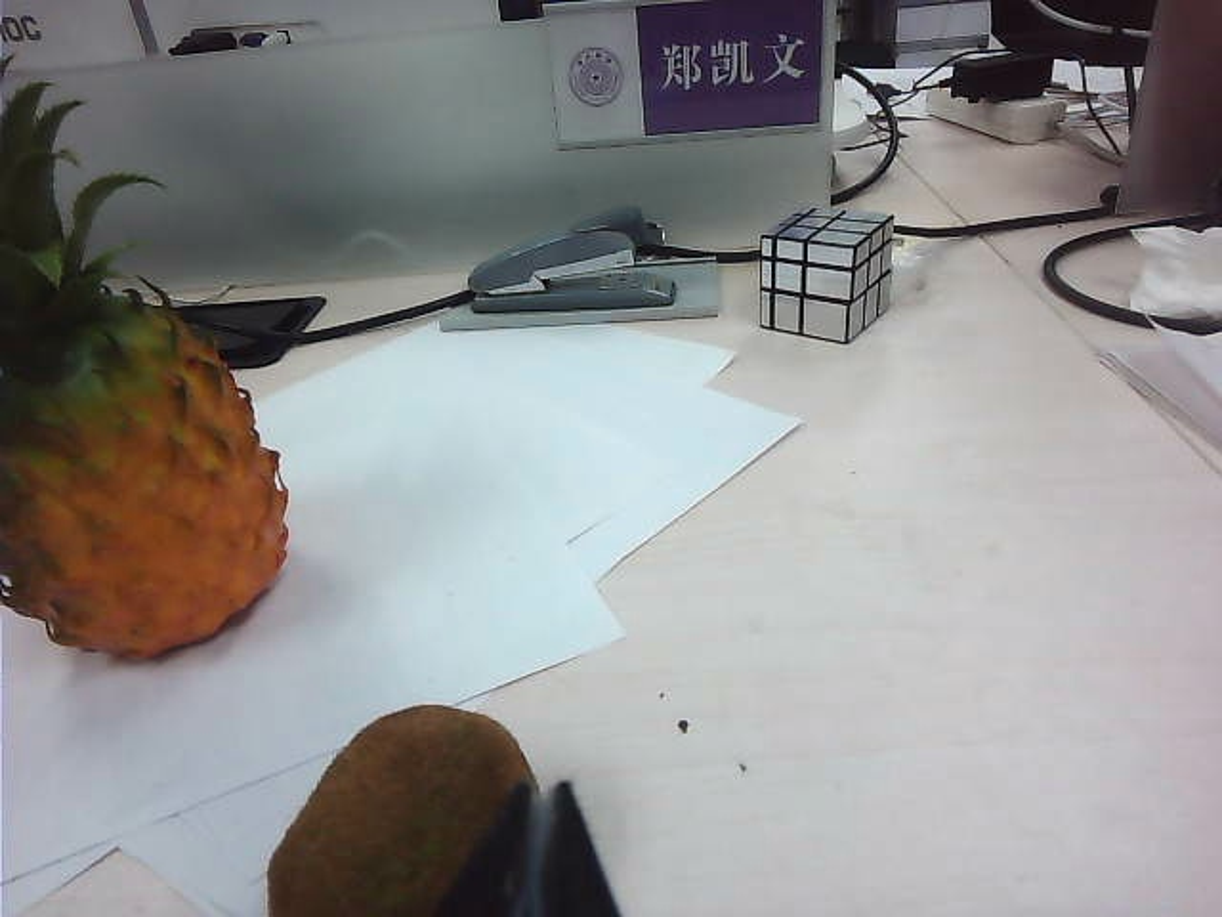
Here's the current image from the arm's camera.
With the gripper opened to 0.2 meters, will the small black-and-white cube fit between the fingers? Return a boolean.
true

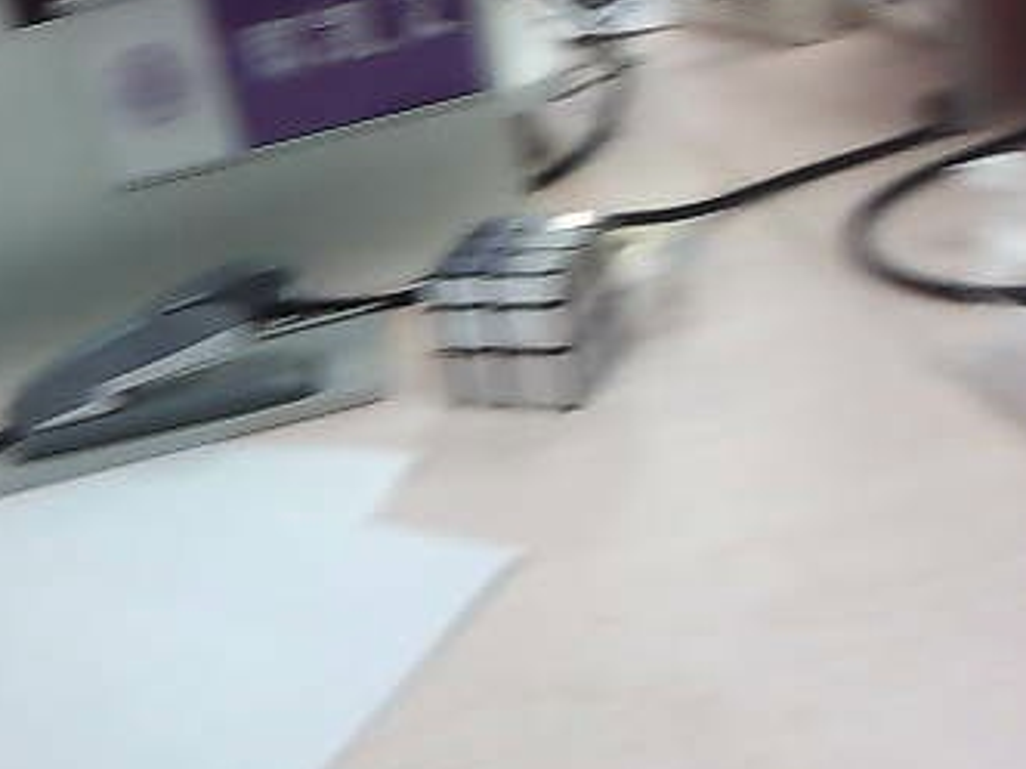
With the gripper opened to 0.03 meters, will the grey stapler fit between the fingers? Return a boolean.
false

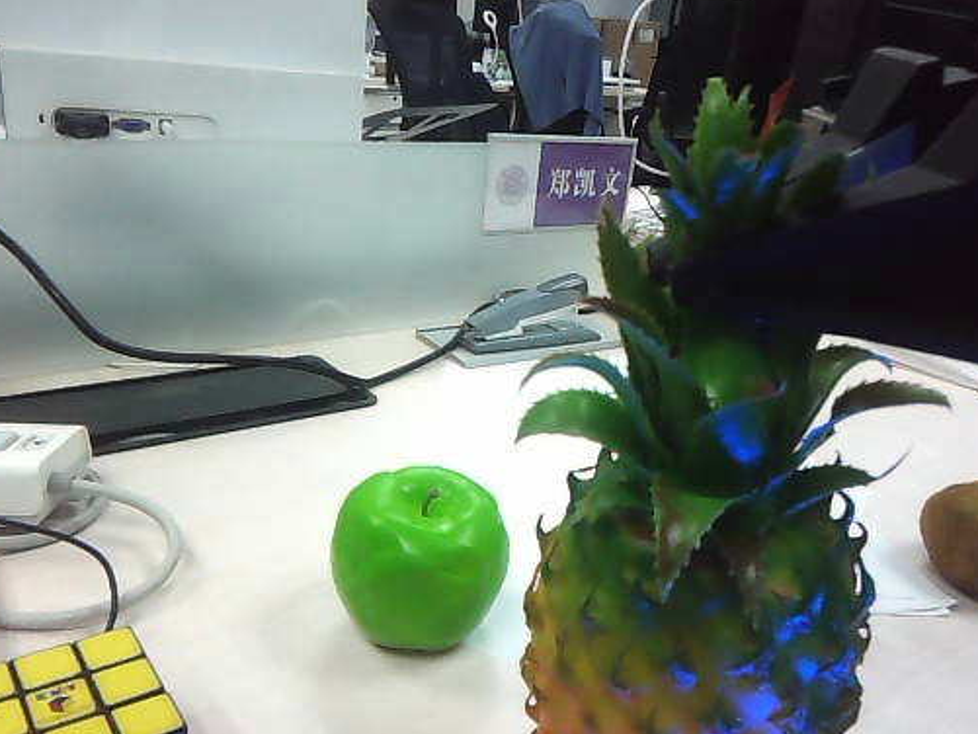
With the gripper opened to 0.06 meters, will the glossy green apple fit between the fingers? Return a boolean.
false

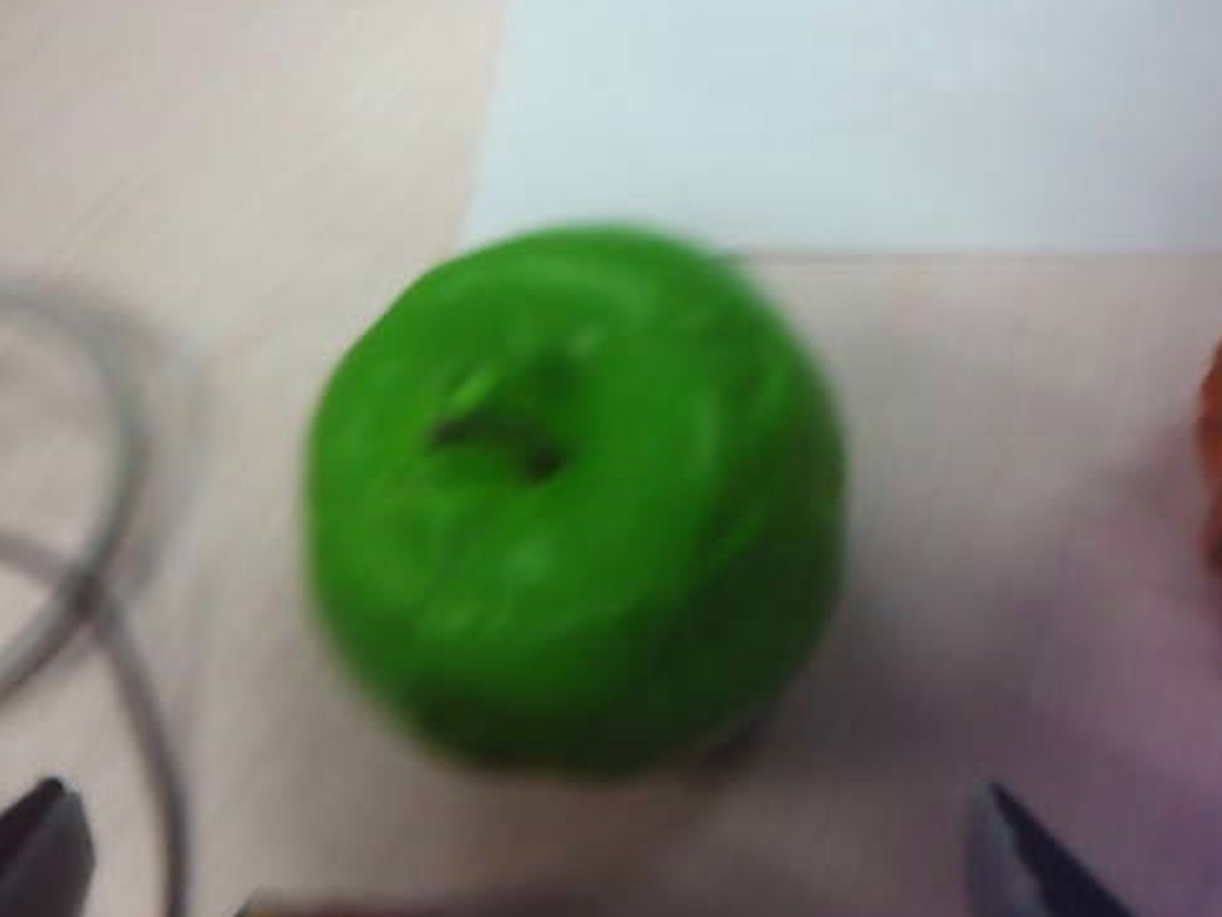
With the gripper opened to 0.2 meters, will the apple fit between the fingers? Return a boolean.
true

